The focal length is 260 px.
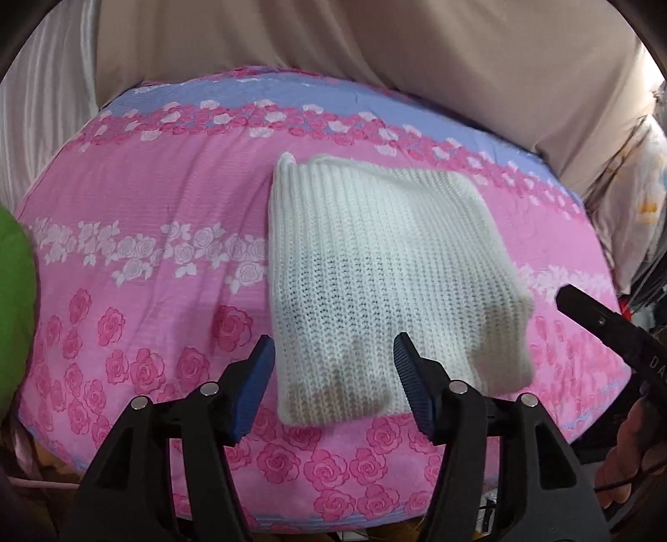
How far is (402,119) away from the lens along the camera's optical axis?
41.9 cm

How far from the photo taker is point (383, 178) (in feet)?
0.710

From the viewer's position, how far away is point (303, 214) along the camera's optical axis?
17.3 centimetres

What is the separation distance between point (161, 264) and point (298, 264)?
0.133m

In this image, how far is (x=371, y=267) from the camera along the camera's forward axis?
0.525 ft

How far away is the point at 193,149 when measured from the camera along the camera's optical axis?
0.872 ft

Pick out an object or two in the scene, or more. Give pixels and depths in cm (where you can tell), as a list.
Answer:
- pink rose-patterned bedspread (146, 234): 19.8 cm
- beige curtain (375, 42)
- white knitted garment (375, 275): 15.9 cm

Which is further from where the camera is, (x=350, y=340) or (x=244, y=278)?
(x=244, y=278)

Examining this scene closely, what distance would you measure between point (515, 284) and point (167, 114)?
51.7 cm

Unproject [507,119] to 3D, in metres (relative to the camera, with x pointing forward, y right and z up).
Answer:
(0.455, 0.442, 0.383)

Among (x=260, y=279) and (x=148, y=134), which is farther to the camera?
(x=148, y=134)

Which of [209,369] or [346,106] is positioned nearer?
[209,369]

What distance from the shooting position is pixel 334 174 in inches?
7.58

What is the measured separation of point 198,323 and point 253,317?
45 mm

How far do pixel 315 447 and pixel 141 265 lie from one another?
209 millimetres

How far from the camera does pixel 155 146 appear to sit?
25.8 cm

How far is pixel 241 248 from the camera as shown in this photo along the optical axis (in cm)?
21.6

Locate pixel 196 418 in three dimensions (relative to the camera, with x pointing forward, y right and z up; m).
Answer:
(0.058, -0.040, -0.043)
